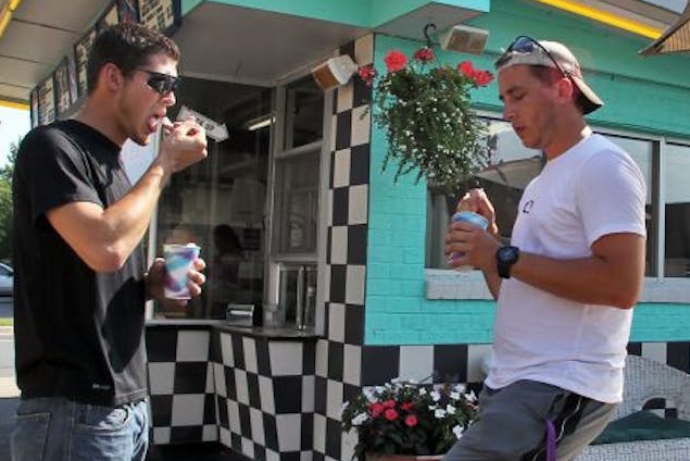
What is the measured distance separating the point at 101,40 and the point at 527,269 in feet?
3.62

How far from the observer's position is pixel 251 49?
16.3 ft

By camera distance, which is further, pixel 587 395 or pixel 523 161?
pixel 523 161

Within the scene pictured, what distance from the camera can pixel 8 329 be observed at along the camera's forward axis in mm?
17236

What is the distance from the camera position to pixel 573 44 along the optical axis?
491 centimetres

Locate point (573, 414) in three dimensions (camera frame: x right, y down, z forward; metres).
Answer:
(0.53, 0.42, 2.00)

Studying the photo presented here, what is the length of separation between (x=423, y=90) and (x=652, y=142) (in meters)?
2.12

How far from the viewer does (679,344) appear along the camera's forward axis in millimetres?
5258

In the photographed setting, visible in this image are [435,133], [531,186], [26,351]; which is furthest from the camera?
[435,133]

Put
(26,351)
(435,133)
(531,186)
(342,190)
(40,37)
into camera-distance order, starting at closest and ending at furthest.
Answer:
(26,351)
(531,186)
(435,133)
(342,190)
(40,37)

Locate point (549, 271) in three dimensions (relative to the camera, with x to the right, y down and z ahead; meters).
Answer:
(0.46, 0.09, 1.97)

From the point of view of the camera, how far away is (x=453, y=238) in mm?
2117

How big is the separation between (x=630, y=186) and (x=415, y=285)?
2482mm

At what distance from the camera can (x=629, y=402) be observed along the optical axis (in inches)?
192

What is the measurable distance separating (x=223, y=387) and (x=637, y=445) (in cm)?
249

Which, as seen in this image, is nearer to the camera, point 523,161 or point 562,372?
point 562,372

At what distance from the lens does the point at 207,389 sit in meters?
5.64

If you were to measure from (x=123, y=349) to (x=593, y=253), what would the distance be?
105 cm

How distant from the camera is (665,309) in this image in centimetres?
523

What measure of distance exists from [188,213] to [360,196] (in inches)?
74.0

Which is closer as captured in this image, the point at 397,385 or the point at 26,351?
the point at 26,351

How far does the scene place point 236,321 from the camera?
5.64 metres

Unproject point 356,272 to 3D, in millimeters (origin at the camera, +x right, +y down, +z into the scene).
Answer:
(69, 205, 4421)
